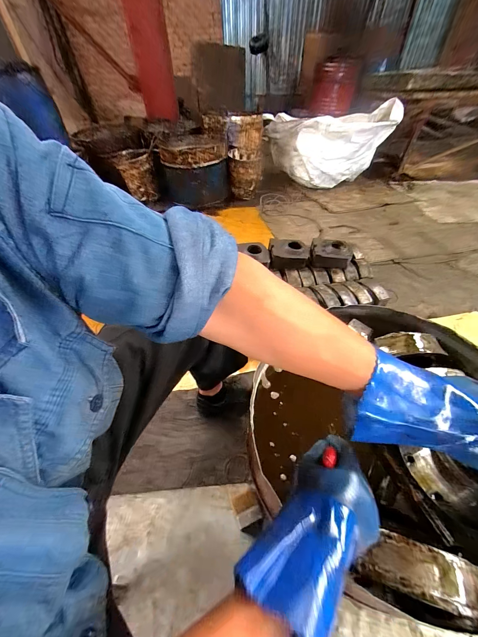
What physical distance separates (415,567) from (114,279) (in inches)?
20.10

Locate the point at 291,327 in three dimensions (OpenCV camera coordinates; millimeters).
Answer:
(49, 9, 228)

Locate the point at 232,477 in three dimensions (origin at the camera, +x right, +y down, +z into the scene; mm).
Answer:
(-19, 483, 745)

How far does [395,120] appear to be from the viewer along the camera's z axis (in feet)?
6.63

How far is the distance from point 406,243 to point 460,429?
1.93m

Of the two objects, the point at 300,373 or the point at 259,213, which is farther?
the point at 259,213

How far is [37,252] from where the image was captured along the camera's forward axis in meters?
0.17

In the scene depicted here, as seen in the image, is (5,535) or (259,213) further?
(259,213)

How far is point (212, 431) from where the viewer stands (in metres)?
0.85

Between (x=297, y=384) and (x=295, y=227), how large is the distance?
5.558ft

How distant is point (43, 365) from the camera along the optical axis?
20.5 cm

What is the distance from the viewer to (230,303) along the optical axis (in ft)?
0.72

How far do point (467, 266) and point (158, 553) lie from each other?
2173 millimetres

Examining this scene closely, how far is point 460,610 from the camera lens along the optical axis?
11.95 inches

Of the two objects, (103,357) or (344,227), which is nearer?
(103,357)

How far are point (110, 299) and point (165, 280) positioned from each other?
0.05m

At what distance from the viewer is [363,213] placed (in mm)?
2154

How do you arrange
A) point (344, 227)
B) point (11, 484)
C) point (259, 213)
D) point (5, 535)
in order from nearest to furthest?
point (5, 535) < point (11, 484) < point (344, 227) < point (259, 213)

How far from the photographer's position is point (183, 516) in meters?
0.69

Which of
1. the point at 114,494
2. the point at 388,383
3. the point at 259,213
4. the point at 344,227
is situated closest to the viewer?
the point at 388,383

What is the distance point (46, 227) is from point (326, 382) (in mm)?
277

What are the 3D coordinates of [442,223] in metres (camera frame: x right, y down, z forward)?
(1.683, -0.783, 2.027)

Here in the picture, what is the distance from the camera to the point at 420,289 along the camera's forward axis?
4.694ft
